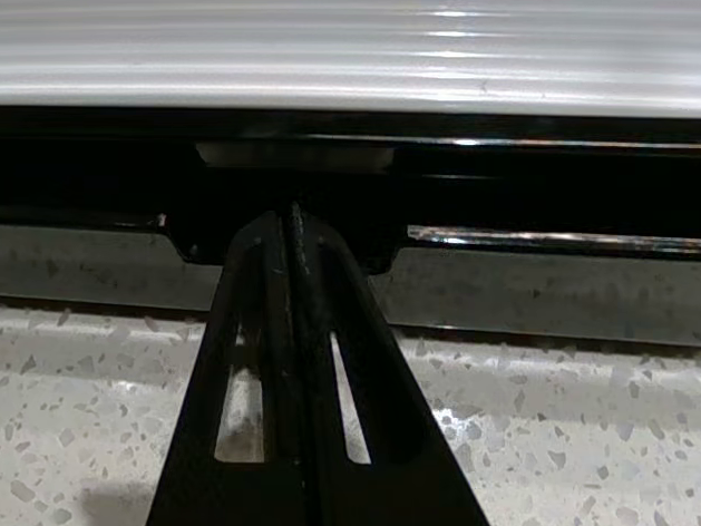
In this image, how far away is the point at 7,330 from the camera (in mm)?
184

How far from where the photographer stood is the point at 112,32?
0.14 meters

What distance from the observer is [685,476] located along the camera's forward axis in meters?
0.18

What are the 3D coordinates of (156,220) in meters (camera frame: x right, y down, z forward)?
(-0.038, -0.008, 0.139)

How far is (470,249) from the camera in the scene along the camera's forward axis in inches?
5.44

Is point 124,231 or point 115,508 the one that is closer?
point 124,231

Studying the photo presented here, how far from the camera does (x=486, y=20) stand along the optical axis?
0.14 meters

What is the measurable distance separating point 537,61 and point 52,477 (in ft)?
0.46

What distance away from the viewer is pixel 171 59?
0.14 m

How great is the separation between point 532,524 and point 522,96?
94mm

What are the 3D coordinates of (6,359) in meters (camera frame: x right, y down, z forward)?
(-0.091, 0.026, 0.181)

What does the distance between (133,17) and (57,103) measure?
0.03 m

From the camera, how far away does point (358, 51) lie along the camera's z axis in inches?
5.57

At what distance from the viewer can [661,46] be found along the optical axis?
0.471ft

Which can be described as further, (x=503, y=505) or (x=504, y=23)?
(x=503, y=505)

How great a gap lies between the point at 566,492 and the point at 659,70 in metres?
0.09
